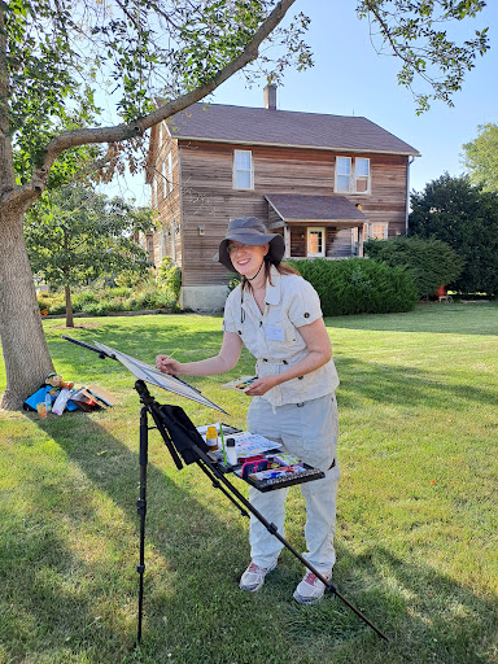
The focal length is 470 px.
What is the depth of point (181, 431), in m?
2.094
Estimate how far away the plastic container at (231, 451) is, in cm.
212.5
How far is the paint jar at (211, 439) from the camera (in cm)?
229.5
